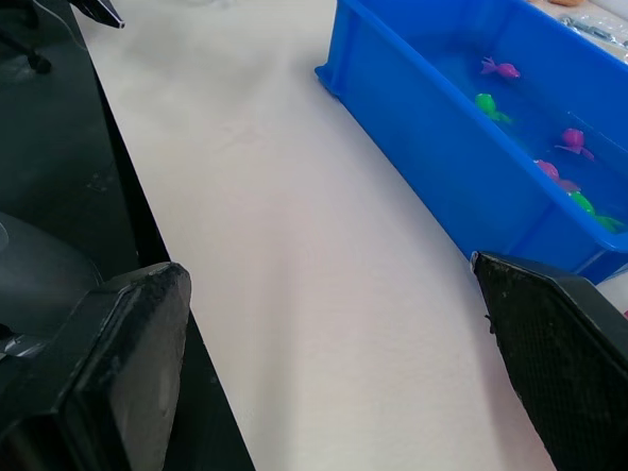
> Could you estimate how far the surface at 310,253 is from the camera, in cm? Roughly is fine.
Approximately 27 centimeters.
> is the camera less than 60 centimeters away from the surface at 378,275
Yes.
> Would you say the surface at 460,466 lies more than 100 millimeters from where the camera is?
Yes.
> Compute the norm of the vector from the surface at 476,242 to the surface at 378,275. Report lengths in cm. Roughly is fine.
Approximately 8 centimeters.
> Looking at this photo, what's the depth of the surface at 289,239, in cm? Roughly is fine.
Approximately 27 centimeters.
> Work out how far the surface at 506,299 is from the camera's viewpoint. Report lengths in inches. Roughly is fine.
Approximately 3 inches.
